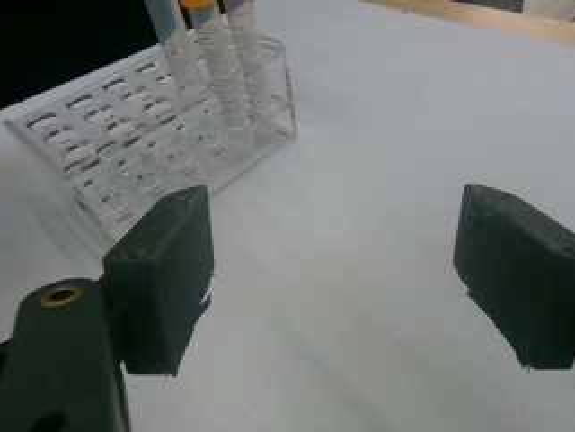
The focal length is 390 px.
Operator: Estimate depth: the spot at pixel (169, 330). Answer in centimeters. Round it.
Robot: 8 centimeters
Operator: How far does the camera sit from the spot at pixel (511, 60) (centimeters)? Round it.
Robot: 33 centimeters
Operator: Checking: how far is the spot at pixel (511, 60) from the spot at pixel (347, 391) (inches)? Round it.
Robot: 13 inches
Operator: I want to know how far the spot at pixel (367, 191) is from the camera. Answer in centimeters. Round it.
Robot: 25 centimeters
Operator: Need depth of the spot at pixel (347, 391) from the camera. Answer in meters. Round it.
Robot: 0.17 meters
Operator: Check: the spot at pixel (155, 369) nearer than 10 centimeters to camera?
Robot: Yes
